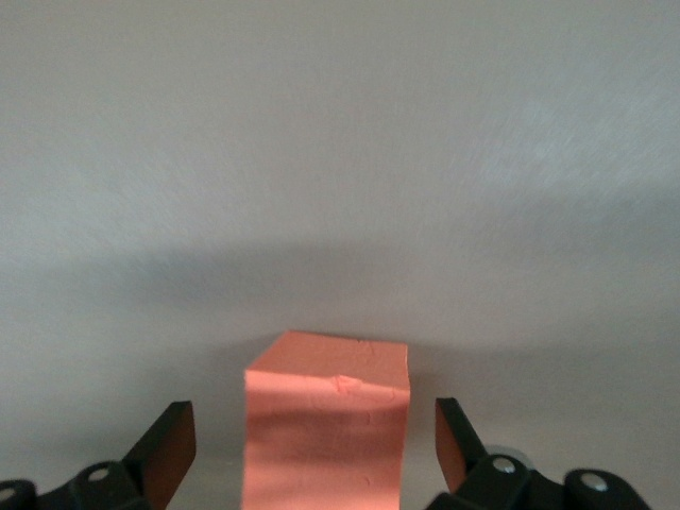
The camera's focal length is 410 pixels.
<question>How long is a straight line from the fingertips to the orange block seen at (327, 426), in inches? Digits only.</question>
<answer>0.6</answer>
